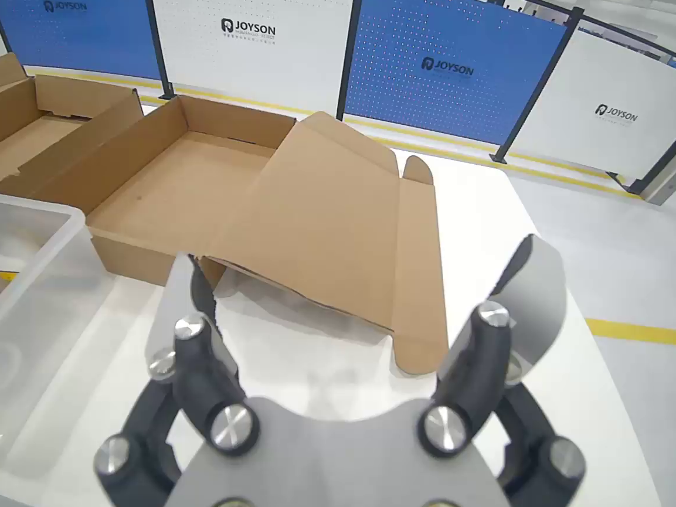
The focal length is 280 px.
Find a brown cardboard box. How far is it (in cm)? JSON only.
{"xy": [309, 206], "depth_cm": 35.2}
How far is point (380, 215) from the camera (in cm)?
41.0
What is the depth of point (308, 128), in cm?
46.4
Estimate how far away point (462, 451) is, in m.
0.055
